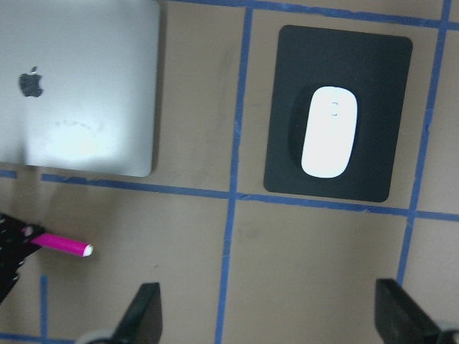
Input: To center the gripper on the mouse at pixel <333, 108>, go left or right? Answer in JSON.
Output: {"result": "right"}
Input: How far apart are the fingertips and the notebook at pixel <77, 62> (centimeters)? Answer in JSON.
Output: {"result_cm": 39}
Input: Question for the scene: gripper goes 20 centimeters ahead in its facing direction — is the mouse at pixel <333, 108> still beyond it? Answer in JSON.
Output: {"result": true}
